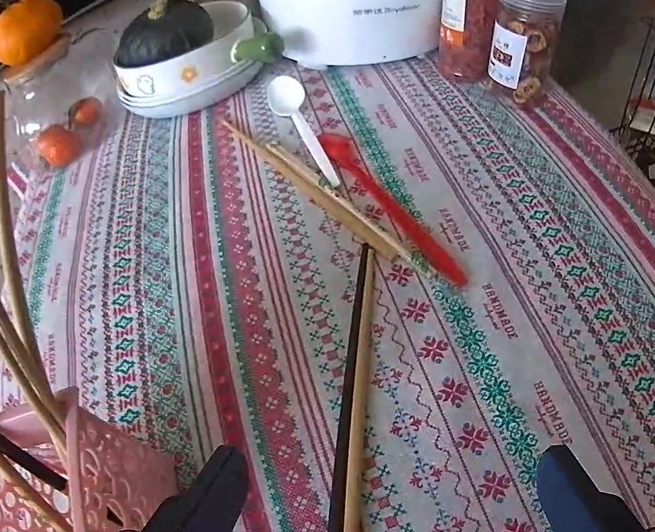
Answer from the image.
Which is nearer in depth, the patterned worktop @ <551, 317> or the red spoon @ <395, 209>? the patterned worktop
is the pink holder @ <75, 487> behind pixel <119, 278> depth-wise no
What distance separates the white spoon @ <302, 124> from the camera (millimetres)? about 367 millimetres
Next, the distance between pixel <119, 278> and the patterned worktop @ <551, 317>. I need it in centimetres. about 31.0 centimetres
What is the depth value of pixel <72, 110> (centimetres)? about 43.6 centimetres
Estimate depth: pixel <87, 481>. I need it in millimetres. about 137 millimetres
